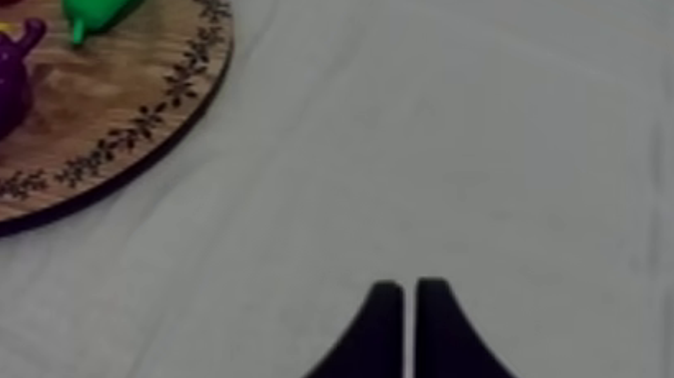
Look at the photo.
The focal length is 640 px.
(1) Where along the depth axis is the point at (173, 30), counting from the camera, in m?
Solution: 0.414
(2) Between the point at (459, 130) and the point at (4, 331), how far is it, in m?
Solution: 0.283
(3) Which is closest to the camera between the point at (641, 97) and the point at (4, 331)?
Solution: point at (4, 331)
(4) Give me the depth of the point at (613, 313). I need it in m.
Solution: 0.309
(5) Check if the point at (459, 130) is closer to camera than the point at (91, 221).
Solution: no
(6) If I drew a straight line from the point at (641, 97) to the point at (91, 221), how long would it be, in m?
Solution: 0.385
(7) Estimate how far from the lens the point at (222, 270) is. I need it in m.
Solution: 0.308
